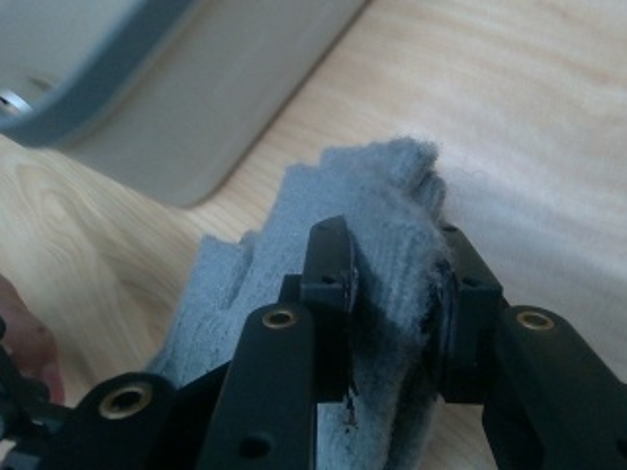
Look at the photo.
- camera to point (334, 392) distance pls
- I'd estimate 8.1 cm.
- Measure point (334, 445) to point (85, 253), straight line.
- 22.1 cm or so.
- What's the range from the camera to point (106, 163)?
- Roughly 18.5 cm from the viewpoint.
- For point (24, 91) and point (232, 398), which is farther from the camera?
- That would be point (24, 91).
